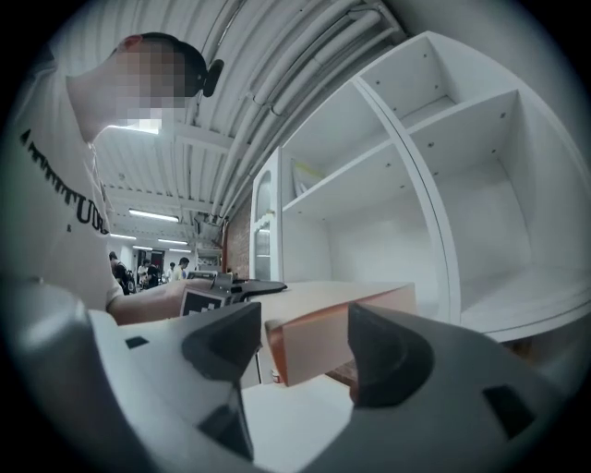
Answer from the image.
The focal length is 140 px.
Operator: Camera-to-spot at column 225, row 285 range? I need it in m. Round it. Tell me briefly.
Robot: Roughly 0.19 m from the viewpoint.
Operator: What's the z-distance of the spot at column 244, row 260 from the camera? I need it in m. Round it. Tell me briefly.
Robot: Looks like 1.77 m.
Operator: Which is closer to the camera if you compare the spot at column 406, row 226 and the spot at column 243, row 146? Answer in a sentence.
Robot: That would be the spot at column 406, row 226.
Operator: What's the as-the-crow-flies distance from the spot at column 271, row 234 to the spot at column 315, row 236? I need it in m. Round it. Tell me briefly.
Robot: Roughly 0.17 m.
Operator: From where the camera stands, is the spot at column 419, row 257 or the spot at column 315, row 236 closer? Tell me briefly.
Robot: Closer: the spot at column 419, row 257
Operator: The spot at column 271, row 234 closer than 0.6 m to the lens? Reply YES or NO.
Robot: YES
